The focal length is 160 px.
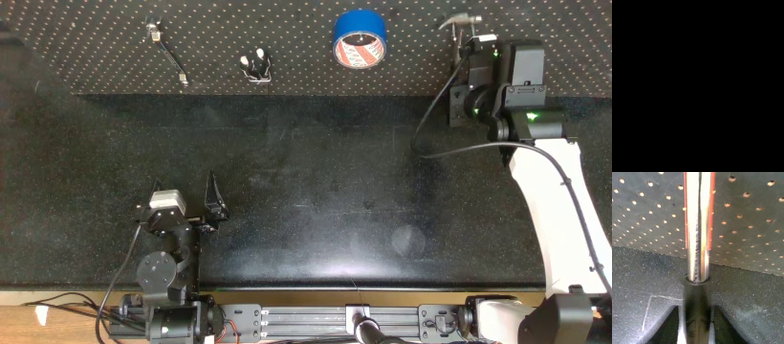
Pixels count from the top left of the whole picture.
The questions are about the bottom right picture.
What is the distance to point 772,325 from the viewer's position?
233mm

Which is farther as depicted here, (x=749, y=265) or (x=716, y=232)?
(x=749, y=265)

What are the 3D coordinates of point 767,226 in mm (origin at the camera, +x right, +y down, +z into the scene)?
(63, -29, 144)

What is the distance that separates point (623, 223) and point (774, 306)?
0.247 metres

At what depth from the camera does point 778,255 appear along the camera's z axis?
191mm

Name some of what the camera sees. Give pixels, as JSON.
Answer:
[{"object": "steel shaft", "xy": [697, 229]}]

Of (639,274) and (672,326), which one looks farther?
(639,274)

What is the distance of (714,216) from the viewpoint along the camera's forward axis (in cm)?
14.8

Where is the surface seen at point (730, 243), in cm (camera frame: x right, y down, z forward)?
(3.9, -1.8, 18.6)

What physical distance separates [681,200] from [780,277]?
0.652ft

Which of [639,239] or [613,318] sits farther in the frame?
[613,318]

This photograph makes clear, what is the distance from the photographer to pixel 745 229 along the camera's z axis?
155mm

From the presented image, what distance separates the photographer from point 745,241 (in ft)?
0.580

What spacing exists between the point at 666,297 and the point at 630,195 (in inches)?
6.58

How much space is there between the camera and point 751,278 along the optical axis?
0.824ft

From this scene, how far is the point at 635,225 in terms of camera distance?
0.649ft

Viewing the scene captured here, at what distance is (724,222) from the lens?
15.3 centimetres

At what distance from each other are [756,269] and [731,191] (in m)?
0.158
